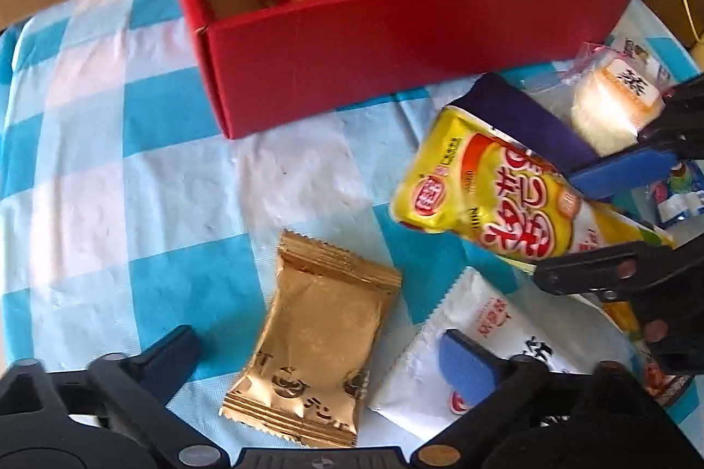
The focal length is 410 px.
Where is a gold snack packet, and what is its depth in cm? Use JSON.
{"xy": [300, 389], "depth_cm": 14.1}
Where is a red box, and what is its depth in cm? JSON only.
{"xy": [275, 65], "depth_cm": 15.7}
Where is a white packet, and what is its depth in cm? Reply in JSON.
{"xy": [415, 396], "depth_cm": 15.0}
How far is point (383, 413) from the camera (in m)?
0.148
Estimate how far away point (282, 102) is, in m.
0.179
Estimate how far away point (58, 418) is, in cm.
6.2
